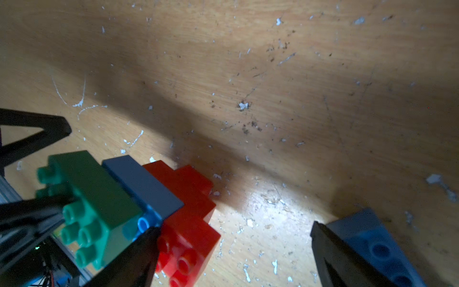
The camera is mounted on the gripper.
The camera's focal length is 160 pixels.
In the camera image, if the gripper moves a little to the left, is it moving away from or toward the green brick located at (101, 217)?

Toward.

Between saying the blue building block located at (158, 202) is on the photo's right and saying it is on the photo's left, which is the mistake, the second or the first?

The first.

